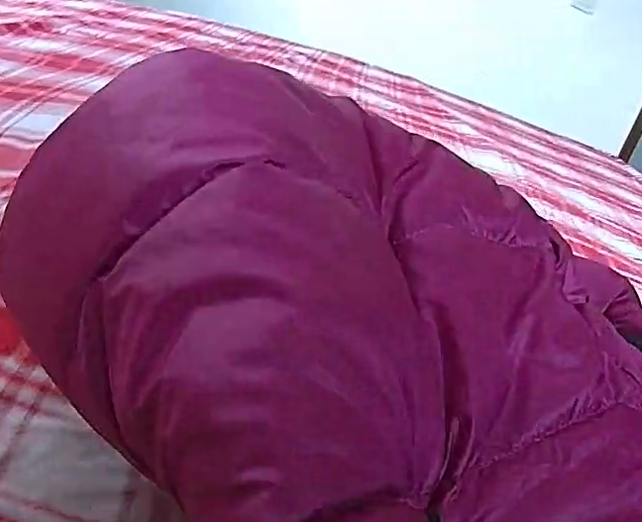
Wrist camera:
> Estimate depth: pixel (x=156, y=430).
10.8 cm
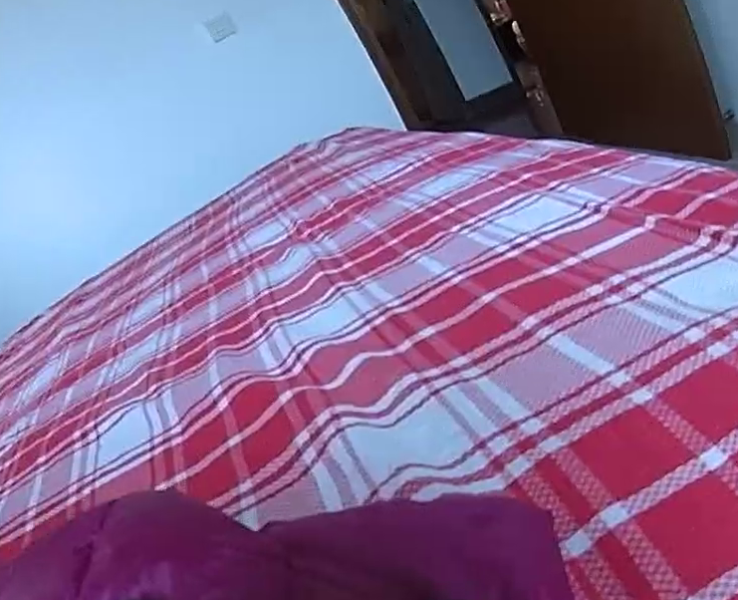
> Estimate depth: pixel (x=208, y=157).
202.4 cm
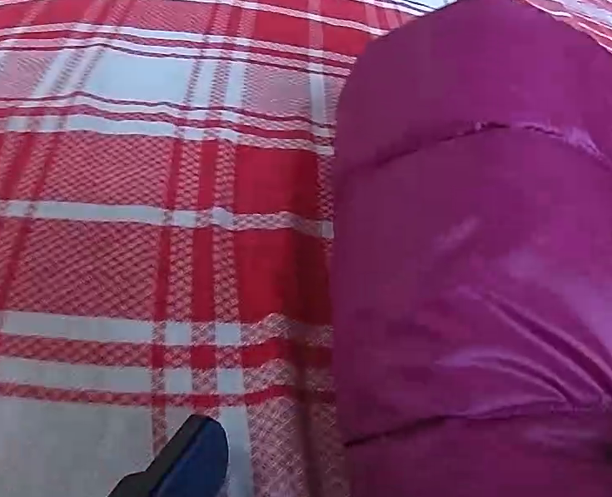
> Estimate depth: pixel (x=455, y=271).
10.7 cm
